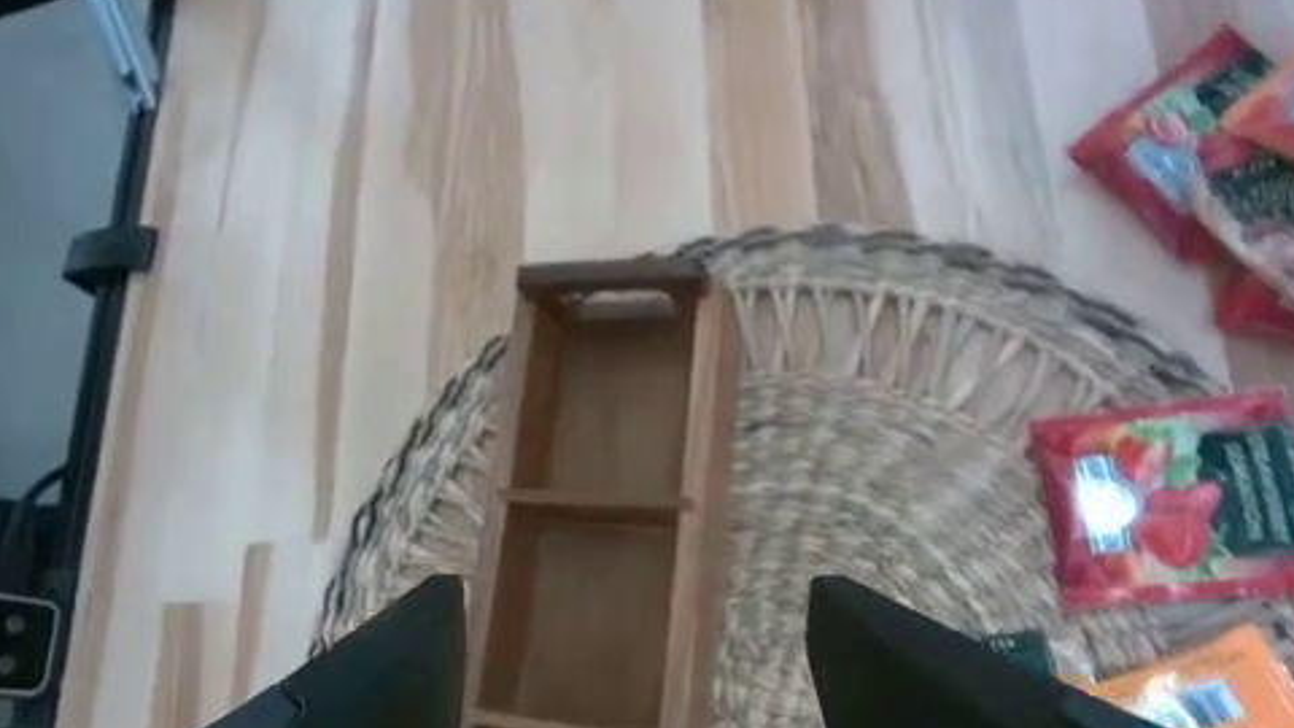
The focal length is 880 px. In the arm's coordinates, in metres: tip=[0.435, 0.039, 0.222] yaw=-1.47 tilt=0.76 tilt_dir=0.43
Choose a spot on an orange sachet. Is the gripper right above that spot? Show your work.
Orange sachet: pixel (1217, 691)
Spot straight below the gripper: (771, 712)
Error right in the image: about 0.135 m
Error up in the image: about 0.002 m
Image right, in the arm's axes = (cos(yaw), sin(yaw)) = (cos(-1.47), sin(-1.47)) = (0.101, -0.995)
Image up, in the arm's axes = (-sin(yaw), cos(yaw)) = (0.995, 0.101)
Move = error right * image right + error up * image up = 0.135 * (0.101, -0.995) + 0.002 * (0.995, 0.101) = (0.016, -0.134) m
Goal = tip + move = (0.435, 0.039) + (0.016, -0.134) = (0.451, -0.095) m
Length of the move = sqrt(0.016^2 + (-0.134)^2) = 0.135 m
Lined up (within 0.02 m)? 0.135 >= 0.02, so no
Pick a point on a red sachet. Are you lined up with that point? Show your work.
Red sachet: pixel (1176, 478)
Spot straight below the gripper: (771, 712)
Error right in the image: about 0.139 m
Error up in the image: about 0.071 m
Image right, in the arm's axes = (cos(yaw), sin(yaw)) = (cos(-1.47), sin(-1.47)) = (0.101, -0.995)
Image up, in the arm's axes = (-sin(yaw), cos(yaw)) = (0.995, 0.101)
Move = error right * image right + error up * image up = 0.139 * (0.101, -0.995) + 0.071 * (0.995, 0.101) = (0.085, -0.131) m
Goal = tip + move = (0.435, 0.039) + (0.085, -0.131) = (0.520, -0.092) m
Length of the move = sqrt(0.085^2 + (-0.131)^2) = 0.156 m
Lined up (within 0.02 m)? 0.156 >= 0.02, so no
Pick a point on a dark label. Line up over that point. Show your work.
Dark label: pixel (1246, 459)
Spot straight below the gripper: (771, 712)
Error right in the image: about 0.160 m
Error up in the image: about 0.076 m
Image right, in the arm's axes = (cos(yaw), sin(yaw)) = (cos(-1.47), sin(-1.47)) = (0.101, -0.995)
Image up, in the arm's axes = (-sin(yaw), cos(yaw)) = (0.995, 0.101)
Move = error right * image right + error up * image up = 0.160 * (0.101, -0.995) + 0.076 * (0.995, 0.101) = (0.092, -0.152) m
Goal = tip + move = (0.435, 0.039) + (0.092, -0.152) = (0.527, -0.113) m
Length of the move = sqrt(0.092^2 + (-0.152)^2) = 0.178 m
Already lined up (within 0.02 m)? 0.178 >= 0.02, so no
